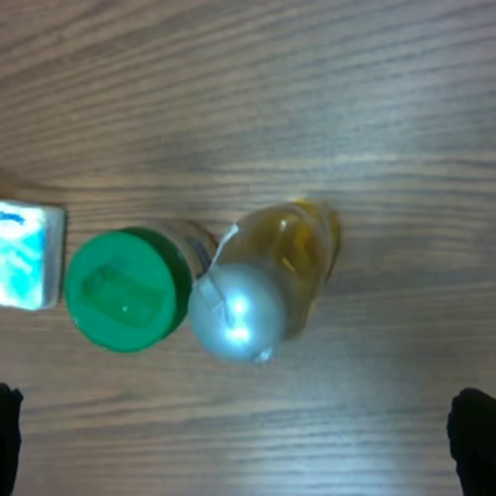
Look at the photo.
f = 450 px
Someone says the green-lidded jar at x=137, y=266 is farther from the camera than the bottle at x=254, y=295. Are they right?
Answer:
Yes.
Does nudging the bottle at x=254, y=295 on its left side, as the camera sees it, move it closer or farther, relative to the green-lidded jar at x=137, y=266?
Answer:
Farther.
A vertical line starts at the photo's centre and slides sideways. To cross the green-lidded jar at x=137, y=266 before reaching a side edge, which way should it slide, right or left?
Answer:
Left.
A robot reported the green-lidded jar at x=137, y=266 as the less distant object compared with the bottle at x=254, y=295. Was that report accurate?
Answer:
No.
